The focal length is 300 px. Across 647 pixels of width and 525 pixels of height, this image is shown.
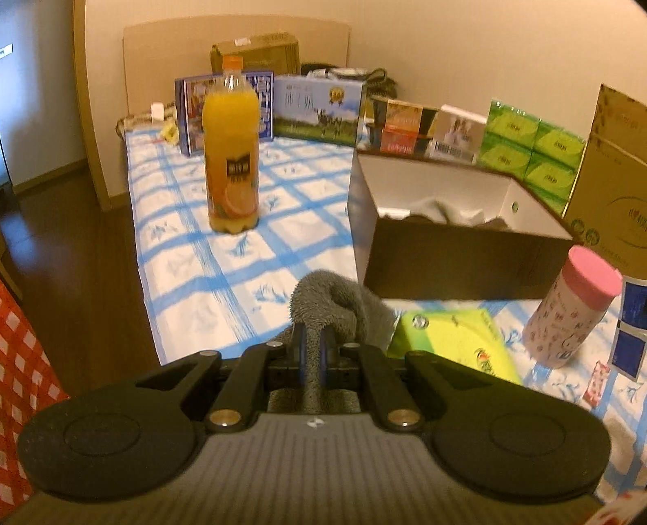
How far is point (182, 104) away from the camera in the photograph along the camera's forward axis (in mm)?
663

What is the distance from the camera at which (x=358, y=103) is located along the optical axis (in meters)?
0.799

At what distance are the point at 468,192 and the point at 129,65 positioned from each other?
152.7cm

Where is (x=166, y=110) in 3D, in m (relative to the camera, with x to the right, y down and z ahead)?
(-0.733, -0.712, 1.157)

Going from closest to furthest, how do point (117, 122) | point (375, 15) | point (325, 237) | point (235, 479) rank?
1. point (235, 479)
2. point (325, 237)
3. point (117, 122)
4. point (375, 15)

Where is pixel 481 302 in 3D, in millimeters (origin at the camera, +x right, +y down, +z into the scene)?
(224, 57, 389)

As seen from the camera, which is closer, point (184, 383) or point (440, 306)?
point (184, 383)

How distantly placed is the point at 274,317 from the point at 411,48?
5.270 ft

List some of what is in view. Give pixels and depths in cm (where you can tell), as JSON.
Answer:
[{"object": "checked bench", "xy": [193, 259], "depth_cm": 41.1}, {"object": "open brown box", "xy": [466, 259], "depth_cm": 34.3}, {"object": "grey towel", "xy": [335, 300]}]

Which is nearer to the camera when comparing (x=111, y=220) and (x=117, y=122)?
(x=117, y=122)

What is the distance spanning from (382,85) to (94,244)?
5.571 ft

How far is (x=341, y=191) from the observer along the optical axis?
62.0cm

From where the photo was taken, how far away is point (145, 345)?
85.6 centimetres

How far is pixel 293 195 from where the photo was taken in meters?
0.595

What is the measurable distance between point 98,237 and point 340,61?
5.804 ft

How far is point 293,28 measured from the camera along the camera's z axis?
53.30 inches

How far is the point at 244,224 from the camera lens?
1.573 feet

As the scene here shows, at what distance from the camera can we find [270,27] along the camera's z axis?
4.193 feet
